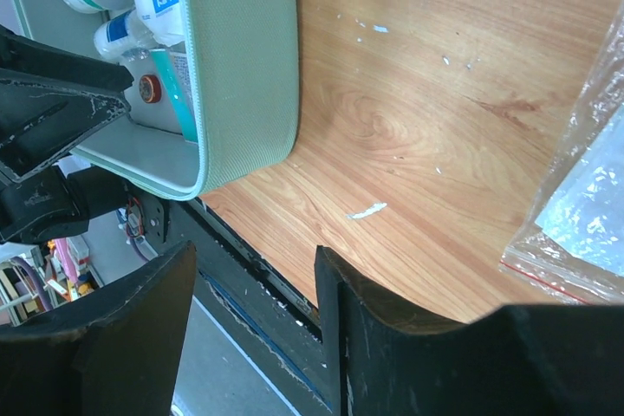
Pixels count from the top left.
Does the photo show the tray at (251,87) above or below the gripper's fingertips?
above
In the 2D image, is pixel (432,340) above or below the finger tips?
below
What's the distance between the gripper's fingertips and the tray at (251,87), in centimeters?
10.2 cm
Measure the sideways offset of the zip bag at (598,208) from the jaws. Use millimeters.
140 mm right
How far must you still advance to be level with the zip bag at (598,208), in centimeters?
1.3 cm
